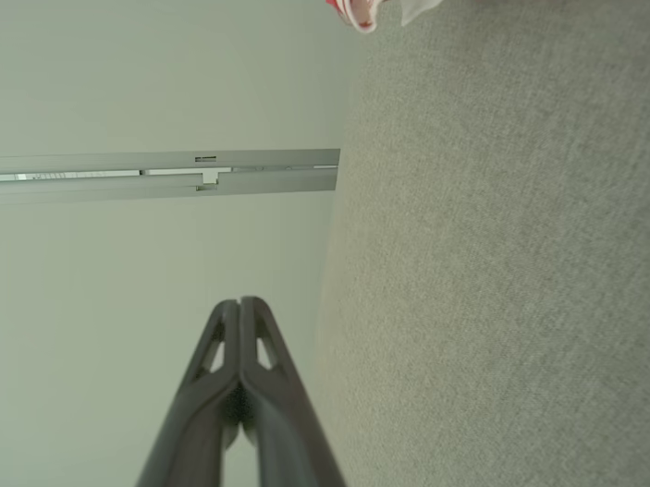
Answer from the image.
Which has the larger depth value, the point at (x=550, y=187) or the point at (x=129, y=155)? the point at (x=129, y=155)
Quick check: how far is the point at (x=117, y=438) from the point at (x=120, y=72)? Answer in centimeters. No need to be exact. approx. 77 centimetres
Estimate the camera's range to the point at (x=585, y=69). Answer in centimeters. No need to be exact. approx. 17 centimetres
